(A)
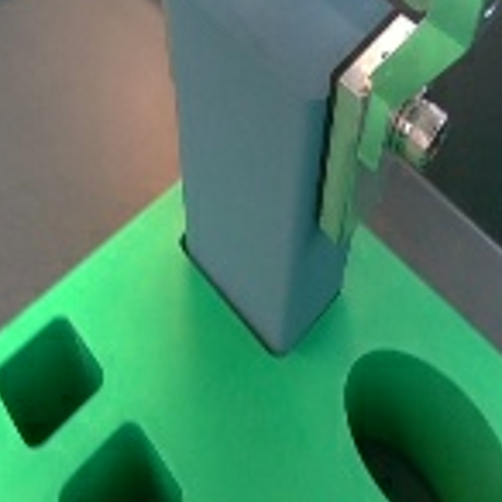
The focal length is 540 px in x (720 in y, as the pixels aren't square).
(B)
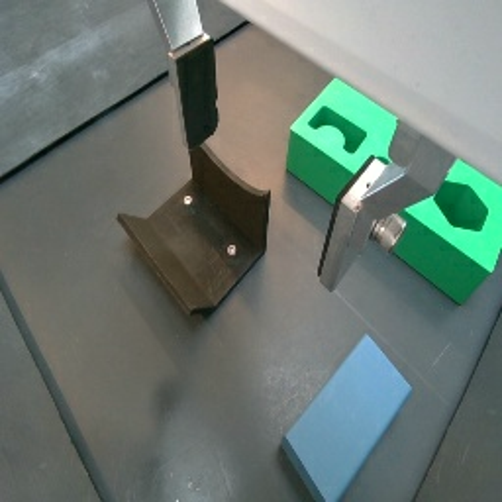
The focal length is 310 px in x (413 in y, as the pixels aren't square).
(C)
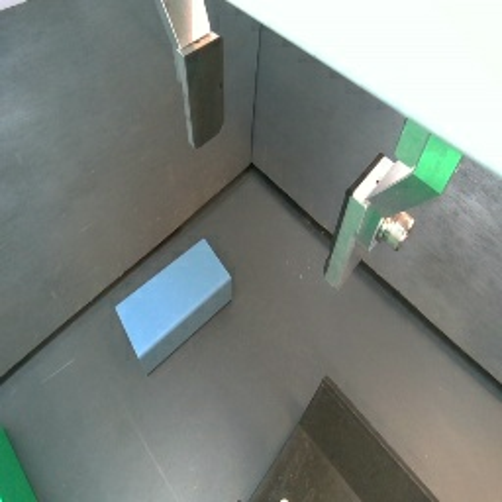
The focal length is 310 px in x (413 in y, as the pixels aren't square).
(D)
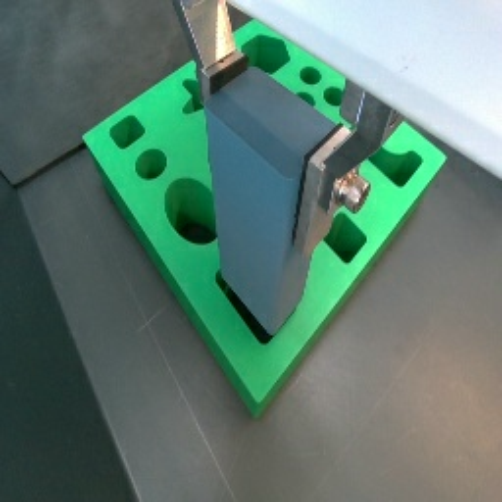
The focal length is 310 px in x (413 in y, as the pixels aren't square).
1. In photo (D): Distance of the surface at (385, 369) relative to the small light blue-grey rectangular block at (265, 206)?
17.4 cm.
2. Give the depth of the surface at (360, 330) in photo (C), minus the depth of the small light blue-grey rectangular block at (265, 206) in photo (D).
17.6 cm.
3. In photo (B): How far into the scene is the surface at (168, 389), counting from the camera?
27.9 cm.
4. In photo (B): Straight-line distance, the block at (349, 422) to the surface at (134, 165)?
33.6 cm.
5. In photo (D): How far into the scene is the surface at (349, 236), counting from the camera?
25.0 cm.
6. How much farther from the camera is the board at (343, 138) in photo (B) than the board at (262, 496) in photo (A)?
22.9 cm.
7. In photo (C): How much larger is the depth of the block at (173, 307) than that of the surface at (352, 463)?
4.6 cm.
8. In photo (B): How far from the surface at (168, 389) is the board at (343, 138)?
29.9 cm.
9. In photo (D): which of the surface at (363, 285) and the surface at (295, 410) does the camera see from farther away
The surface at (363, 285).
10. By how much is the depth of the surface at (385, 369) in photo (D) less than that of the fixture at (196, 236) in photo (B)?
10.1 cm.
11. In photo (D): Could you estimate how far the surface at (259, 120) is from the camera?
12.8 cm.
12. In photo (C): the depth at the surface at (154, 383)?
28.2 cm.
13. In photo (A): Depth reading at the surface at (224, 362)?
17.4 cm.
